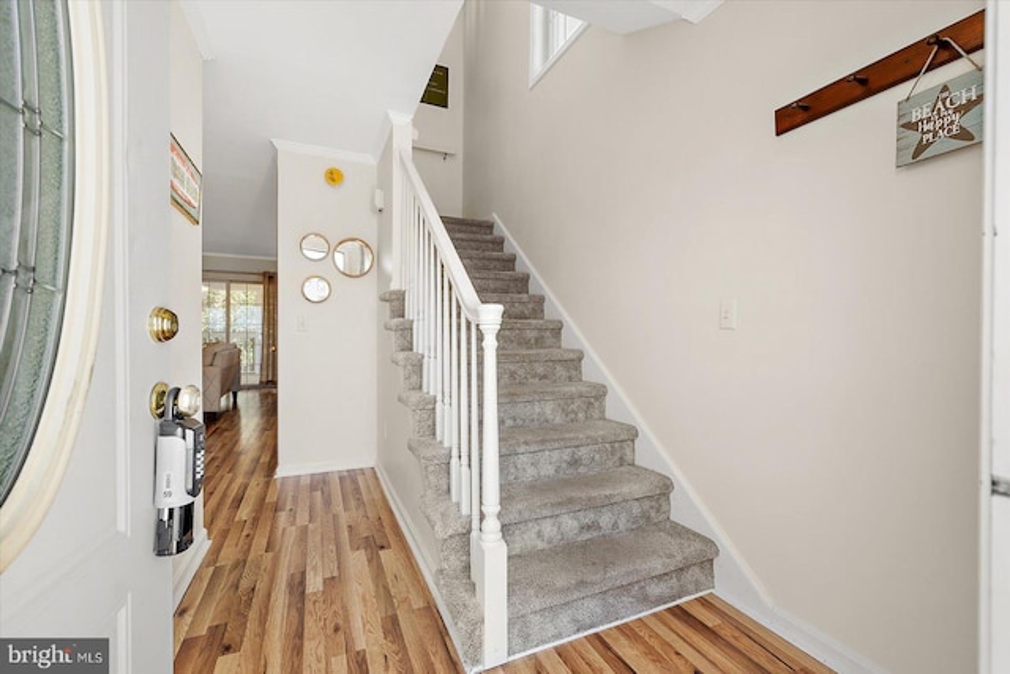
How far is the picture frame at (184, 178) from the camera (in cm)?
184.4
